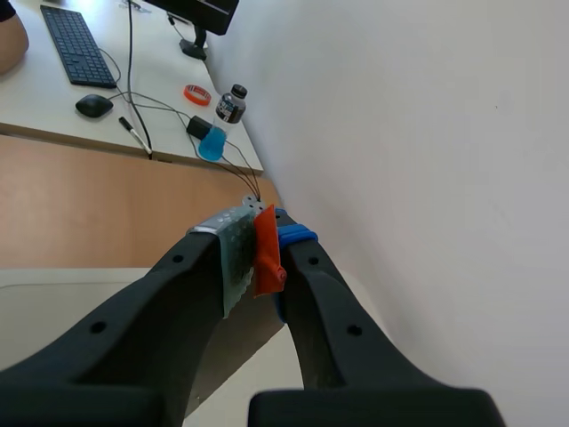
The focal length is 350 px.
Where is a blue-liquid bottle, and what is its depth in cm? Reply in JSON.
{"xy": [232, 106], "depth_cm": 86.2}
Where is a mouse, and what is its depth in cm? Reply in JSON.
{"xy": [92, 106], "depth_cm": 82.4}
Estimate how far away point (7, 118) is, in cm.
69.9
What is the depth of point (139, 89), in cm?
100.5
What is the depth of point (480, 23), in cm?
58.3
